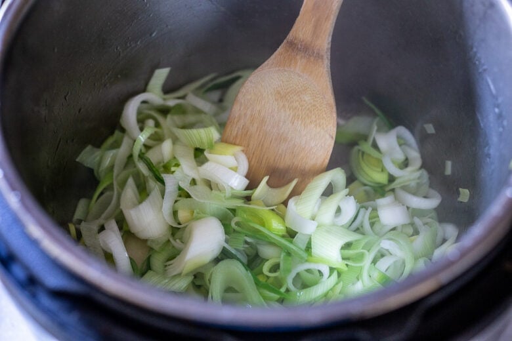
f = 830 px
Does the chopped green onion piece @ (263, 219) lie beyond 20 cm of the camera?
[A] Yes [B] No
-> A
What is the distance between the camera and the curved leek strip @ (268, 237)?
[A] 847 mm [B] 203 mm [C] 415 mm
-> C
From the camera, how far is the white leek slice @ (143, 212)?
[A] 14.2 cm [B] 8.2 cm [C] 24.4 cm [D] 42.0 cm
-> D
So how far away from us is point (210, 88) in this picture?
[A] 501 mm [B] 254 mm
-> A
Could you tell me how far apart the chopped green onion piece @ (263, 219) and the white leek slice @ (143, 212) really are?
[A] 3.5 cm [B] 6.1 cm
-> B
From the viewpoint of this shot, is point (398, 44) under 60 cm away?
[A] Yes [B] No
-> A
